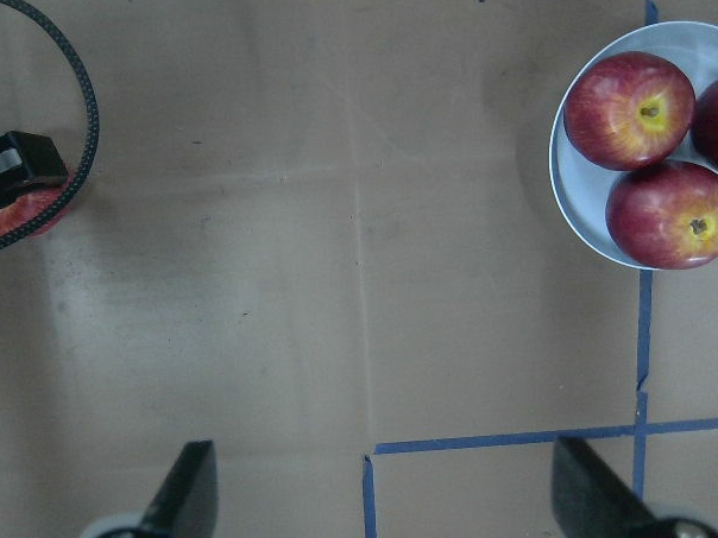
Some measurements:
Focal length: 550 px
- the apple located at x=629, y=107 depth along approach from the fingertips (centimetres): 20.9
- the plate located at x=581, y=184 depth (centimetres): 42.2
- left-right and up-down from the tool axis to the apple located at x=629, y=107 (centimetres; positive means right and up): (17.2, 13.1)
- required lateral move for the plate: right
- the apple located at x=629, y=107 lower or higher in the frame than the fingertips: higher
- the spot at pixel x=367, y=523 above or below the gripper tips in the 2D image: below
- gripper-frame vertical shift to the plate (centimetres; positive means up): 8.4
